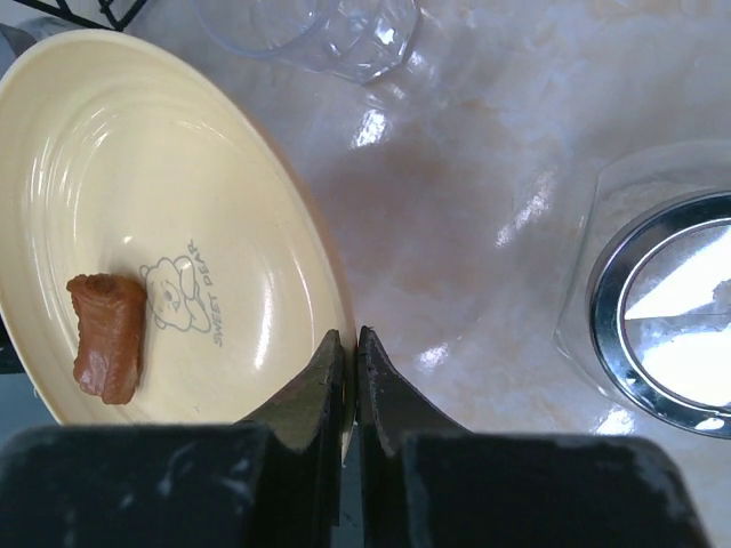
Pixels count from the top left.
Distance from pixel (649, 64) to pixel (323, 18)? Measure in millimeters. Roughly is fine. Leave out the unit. 173
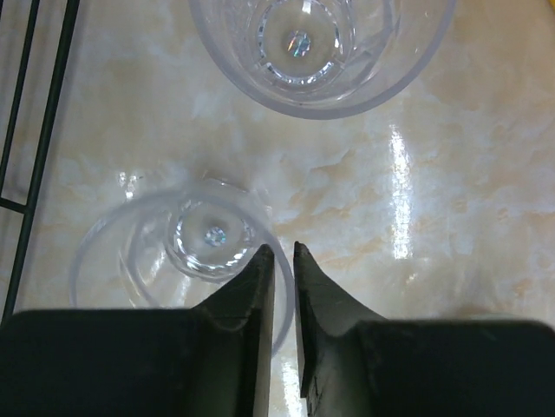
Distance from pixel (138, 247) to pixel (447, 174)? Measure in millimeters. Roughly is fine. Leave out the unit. 199
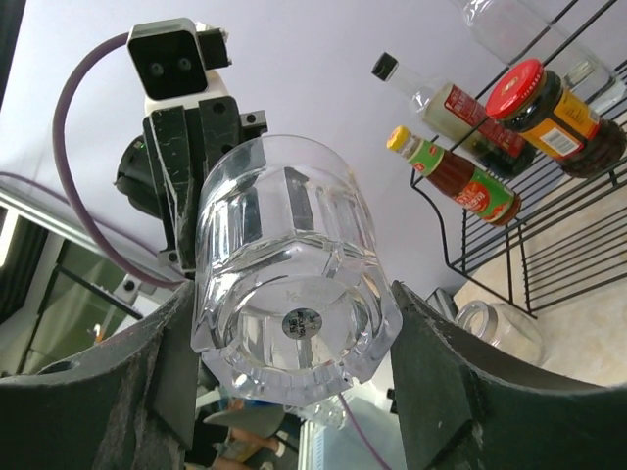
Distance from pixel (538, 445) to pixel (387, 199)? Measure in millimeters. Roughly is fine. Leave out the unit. 718
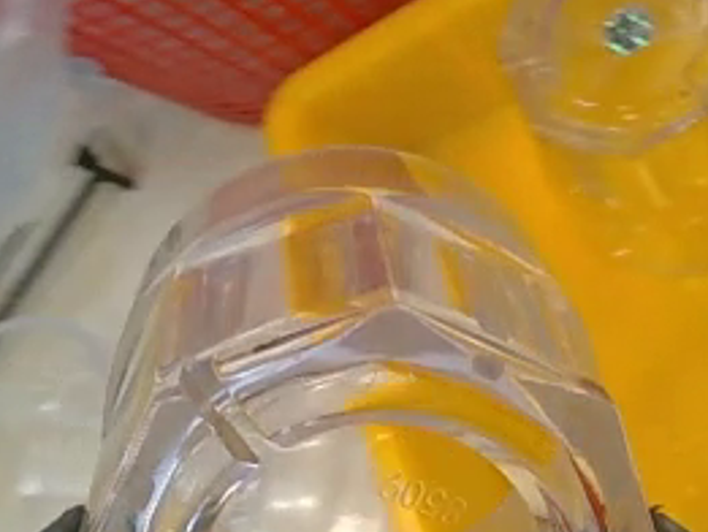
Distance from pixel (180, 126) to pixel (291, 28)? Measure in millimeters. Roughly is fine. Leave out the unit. 131
